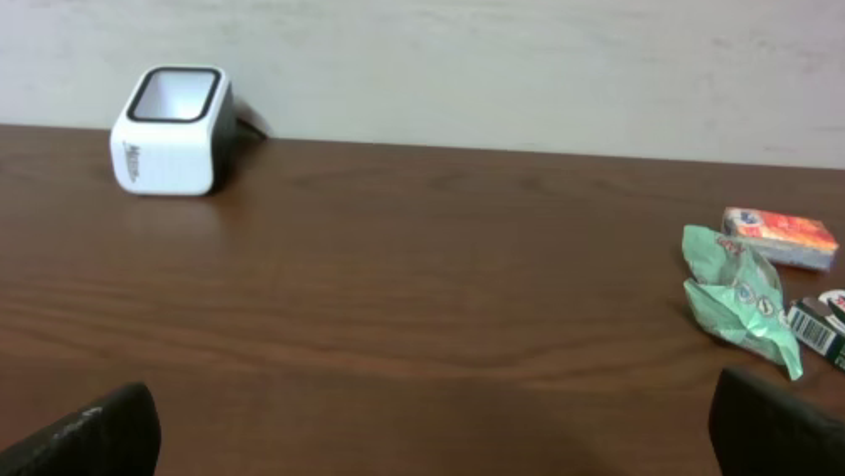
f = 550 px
Operator: Sideways distance, fingertips to the green packet seen at 734,288?
Robot: 20.9 centimetres right
Operator: Depth to the green packet seen at 734,288, please.
Robot: 36.5 centimetres
